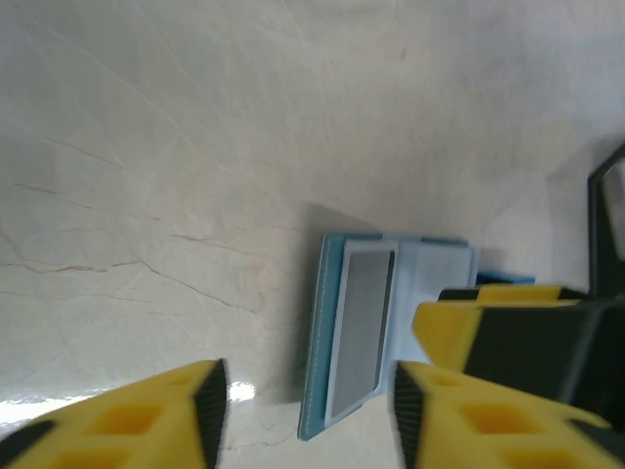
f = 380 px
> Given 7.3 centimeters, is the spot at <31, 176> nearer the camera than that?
nope
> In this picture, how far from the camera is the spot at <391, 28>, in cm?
21 centimeters
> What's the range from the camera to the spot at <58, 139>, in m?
0.13 meters
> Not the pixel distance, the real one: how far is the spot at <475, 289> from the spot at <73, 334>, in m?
0.20 meters
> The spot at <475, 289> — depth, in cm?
22 centimeters
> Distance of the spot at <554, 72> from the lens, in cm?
35 centimeters
